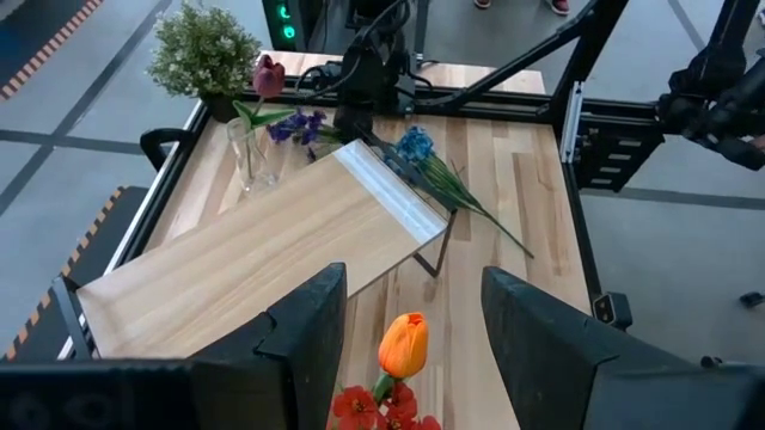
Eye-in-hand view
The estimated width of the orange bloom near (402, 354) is 4 cm.
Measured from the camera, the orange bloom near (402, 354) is 29 cm away.
